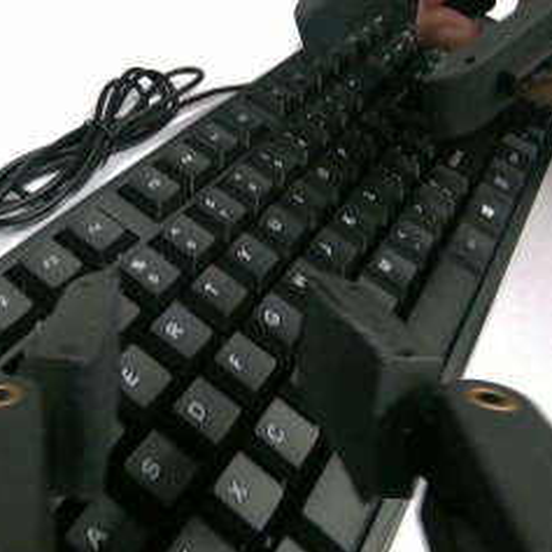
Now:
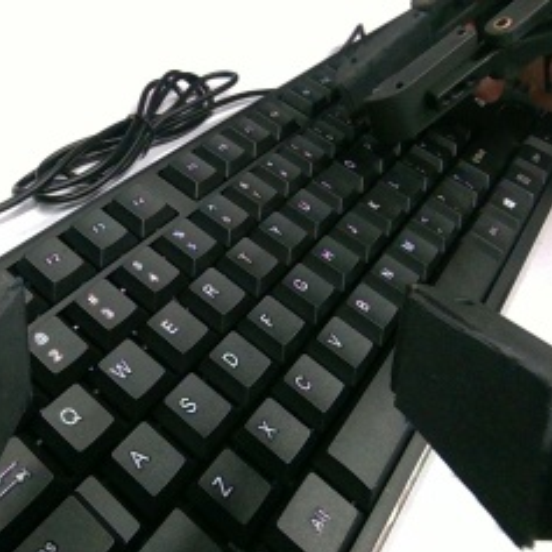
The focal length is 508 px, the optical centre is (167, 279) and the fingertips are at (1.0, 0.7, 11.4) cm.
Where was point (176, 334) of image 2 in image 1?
[137, 384]
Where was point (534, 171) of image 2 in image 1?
[512, 173]
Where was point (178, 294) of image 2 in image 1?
[139, 337]
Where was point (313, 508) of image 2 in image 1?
out of view
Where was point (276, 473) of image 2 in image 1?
[247, 540]
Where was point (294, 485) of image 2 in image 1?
out of view
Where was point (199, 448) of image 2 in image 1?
[164, 518]
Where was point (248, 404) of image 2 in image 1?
[216, 461]
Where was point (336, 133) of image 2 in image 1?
[309, 138]
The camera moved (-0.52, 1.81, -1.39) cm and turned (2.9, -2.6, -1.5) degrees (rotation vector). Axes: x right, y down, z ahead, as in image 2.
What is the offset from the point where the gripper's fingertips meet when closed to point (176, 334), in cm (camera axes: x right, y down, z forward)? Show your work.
Match in image 1: (137, 384)
Lens distortion: small
Without the rotation = (137, 384) rotated by (-2.9, 2.6, 1.5) degrees = (157, 410)
Disparity in y = 410 - 334 = 76 px
Pixels from centre = 410 - 279 = 131 px
Depth = (focal length × move down - pixels from centre × move ahead) / disparity = (508 × 1.81 - 131 × (-1.39)) / 76 = (919.48 - (-182.09)) / 76 = 1101.57 / 76 = 14.5 cm
Right of the camera = (x - centre x) × depth / focal length = (176 - 167) × 14.5 / 508 = 0.3 cm
Down from the camera = (y - centre y) × depth / focal length = (334 - 279) × 14.5 / 508 = 1.6 cm
Offset = (right, down, depth) - fingertips = (0.3, 1.6, 14.5) - (1.0, 0.7, 11.4) = (-0.7, 0.9, 3.1) cm
Between the fingers? no
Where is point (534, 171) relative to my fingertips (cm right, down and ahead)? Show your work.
Match in image 1: (512, 173)
Lens distortion: small
Without the rotation = (512, 173) rotated by (-2.9, 2.6, 1.5) degrees = (546, 206)
Disparity in y = 206 - 171 = 35 px
Pixels from centre = 206 - 279 = -73 px
Depth = (focal length × move down - pixels from centre × move ahead) / disparity = (508 × 1.81 - (-73) × (-1.39)) / 35 = (919.48 - 101.47) / 35 = 818.01 / 35 = 23.4 cm
Right of the camera ≈ 17.1 cm
Down from the camera ≈ -5.1 cm
Offset = (right, down, depth) - fingertips = (17.1, -5.1, 23.4) - (1.0, 0.7, 11.4) = (16.1, -5.8, 12.0) cm
Between the fingers? no
